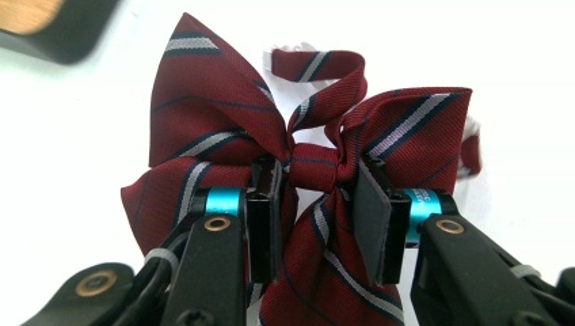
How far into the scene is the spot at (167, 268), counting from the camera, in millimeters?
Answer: 60 millimetres
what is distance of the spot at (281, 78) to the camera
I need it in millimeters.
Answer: 163 millimetres
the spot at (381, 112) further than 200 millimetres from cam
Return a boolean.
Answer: False
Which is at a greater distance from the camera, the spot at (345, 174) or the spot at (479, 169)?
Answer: The spot at (479, 169)
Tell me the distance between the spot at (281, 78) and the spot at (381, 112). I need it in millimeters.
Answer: 89 millimetres
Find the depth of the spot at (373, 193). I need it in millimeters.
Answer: 73 millimetres
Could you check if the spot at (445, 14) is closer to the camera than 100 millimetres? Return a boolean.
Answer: False
